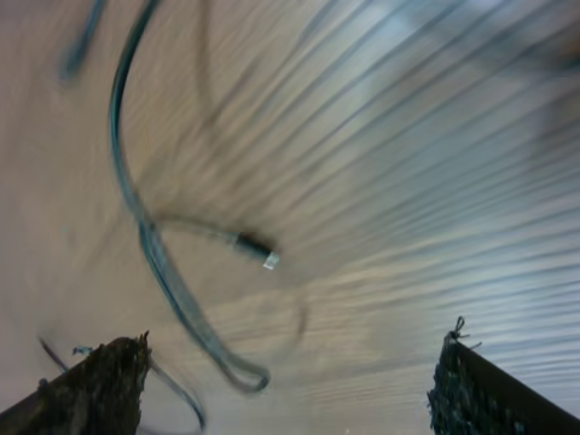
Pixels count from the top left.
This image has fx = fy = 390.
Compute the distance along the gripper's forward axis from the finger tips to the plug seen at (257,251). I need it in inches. about 6.0 inches
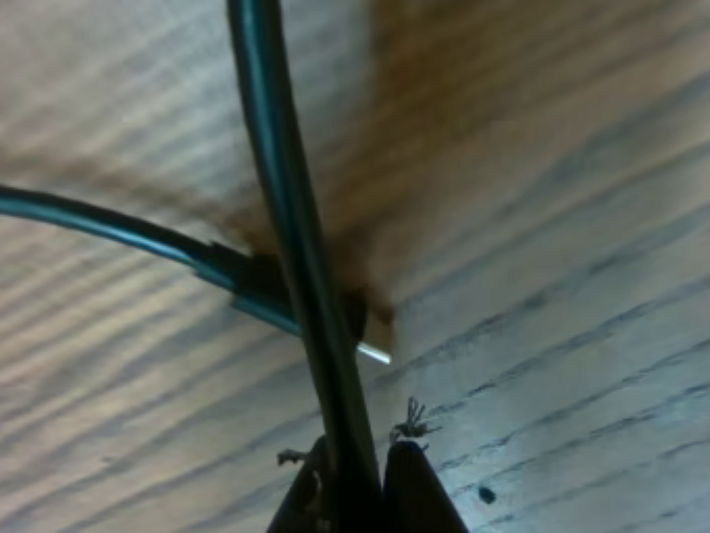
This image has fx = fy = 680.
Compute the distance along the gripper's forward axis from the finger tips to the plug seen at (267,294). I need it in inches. about 1.2 inches
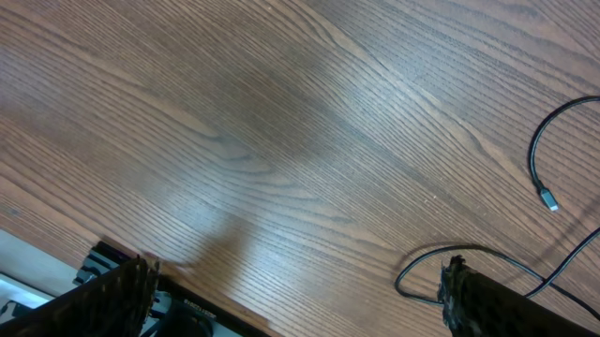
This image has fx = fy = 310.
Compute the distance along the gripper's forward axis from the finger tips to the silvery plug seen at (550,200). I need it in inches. about 8.9 inches
